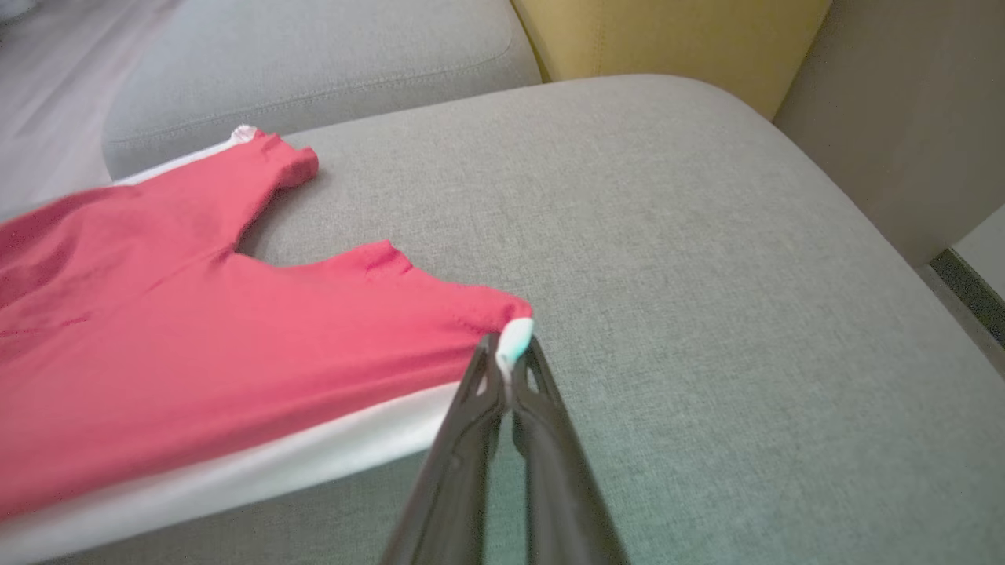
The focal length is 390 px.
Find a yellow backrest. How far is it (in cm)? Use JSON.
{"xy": [731, 44], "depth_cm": 42.5}
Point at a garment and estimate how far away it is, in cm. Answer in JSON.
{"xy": [186, 350], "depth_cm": 18.1}
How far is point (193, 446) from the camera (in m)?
0.156
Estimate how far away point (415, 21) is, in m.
0.469
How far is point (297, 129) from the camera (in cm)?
44.3
